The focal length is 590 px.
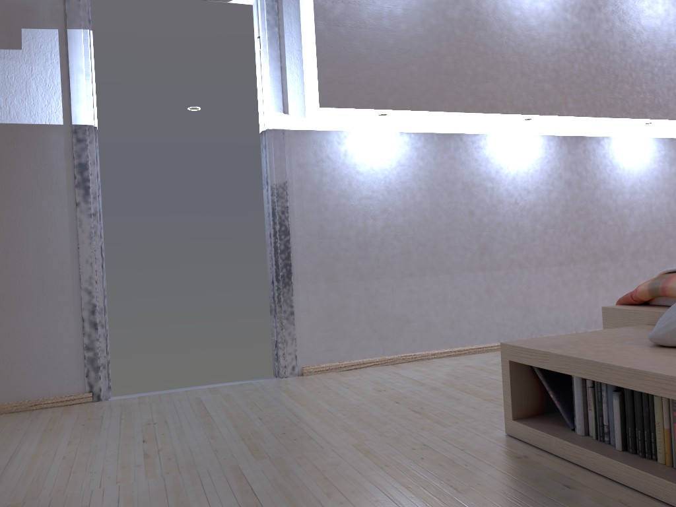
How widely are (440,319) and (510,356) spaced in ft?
4.93

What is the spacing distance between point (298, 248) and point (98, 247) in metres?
0.98

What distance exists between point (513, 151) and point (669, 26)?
1.36 meters

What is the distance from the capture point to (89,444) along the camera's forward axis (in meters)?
2.09

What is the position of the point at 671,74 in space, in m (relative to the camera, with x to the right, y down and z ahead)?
(2.14, -1.15, 3.76)

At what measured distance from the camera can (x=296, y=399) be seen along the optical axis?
8.47ft

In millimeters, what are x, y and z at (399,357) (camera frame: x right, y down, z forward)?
(346, 583, 3281)

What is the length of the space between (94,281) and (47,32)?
118cm

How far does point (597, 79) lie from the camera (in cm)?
355

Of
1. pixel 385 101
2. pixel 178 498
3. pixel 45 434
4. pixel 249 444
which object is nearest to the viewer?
pixel 178 498

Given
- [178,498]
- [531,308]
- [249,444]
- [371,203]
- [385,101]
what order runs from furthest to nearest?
[531,308], [371,203], [385,101], [249,444], [178,498]

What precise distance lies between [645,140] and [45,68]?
3.67m

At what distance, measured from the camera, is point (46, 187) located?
2.71m

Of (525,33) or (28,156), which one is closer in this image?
(28,156)

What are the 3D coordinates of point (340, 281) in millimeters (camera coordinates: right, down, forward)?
(16, 153, 3191)

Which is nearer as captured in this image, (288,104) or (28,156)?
(28,156)

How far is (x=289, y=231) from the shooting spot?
3.09 metres

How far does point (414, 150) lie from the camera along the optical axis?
337 cm

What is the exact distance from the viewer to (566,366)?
1.66 m

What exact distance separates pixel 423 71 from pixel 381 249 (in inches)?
38.9

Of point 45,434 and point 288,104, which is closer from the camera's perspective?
point 45,434

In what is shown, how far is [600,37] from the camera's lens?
357cm

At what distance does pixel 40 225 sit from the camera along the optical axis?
270cm
